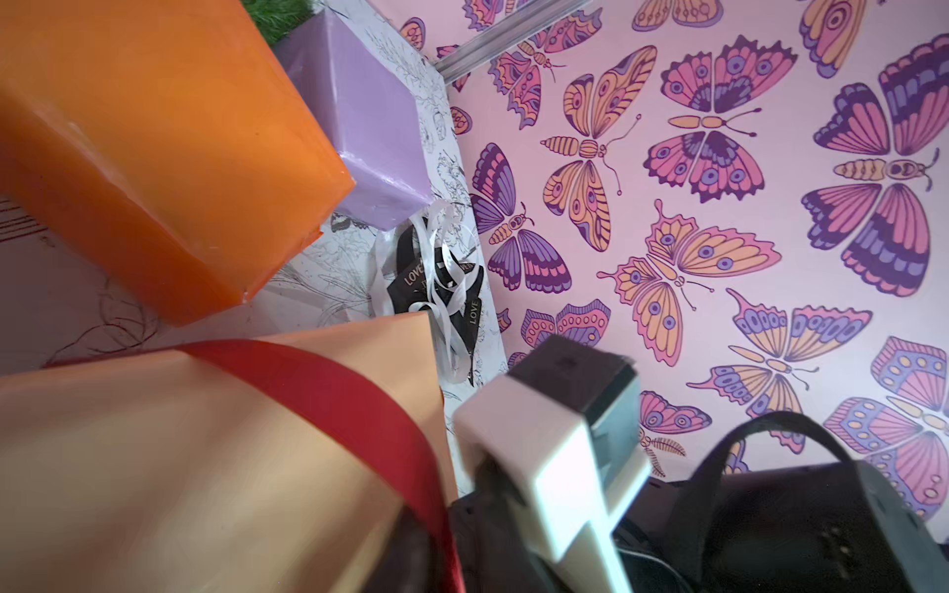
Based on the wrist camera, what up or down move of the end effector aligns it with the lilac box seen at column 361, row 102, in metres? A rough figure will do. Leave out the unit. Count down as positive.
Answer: -0.09
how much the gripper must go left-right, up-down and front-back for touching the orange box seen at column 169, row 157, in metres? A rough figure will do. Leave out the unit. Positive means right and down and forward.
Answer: [-0.13, -0.07, 0.10]
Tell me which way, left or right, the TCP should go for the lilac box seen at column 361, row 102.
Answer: left
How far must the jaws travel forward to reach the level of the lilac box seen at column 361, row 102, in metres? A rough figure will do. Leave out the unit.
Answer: 0.27
